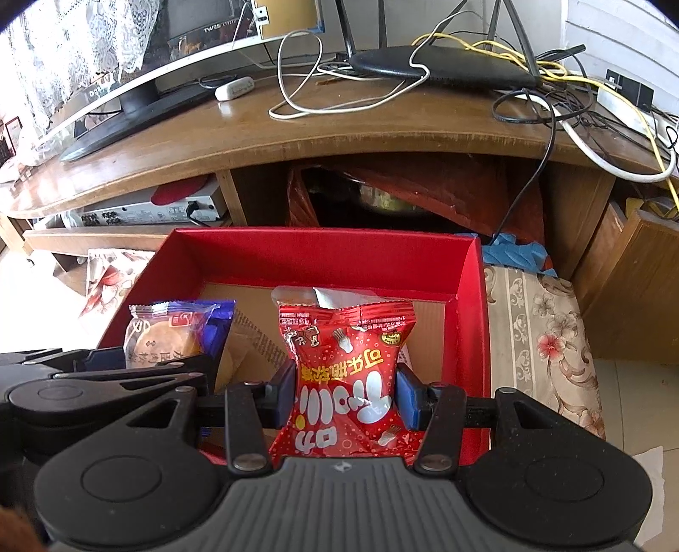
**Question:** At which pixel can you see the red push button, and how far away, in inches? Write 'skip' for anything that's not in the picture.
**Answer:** skip

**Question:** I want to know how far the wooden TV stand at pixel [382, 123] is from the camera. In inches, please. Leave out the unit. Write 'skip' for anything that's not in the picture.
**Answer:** 9

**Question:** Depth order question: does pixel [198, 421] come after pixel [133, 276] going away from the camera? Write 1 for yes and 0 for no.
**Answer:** 0

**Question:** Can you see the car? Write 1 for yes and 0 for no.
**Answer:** 0

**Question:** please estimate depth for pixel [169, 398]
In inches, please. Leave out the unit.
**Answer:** 3

